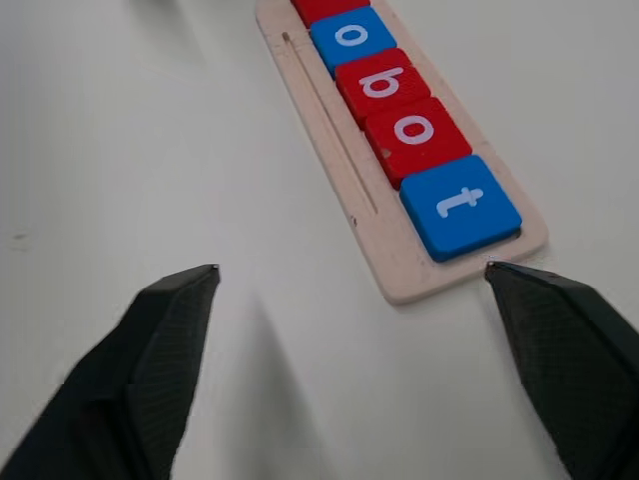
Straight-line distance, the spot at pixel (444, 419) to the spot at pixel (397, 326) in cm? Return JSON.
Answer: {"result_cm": 3.0}
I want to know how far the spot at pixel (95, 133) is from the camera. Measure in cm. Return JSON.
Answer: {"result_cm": 17.1}
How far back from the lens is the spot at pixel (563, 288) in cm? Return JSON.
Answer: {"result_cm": 7.4}
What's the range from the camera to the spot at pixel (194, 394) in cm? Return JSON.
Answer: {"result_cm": 8.6}
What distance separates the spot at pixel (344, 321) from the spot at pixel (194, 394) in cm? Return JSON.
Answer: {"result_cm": 5.8}
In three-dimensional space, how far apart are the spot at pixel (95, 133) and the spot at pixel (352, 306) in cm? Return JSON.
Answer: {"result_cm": 13.4}
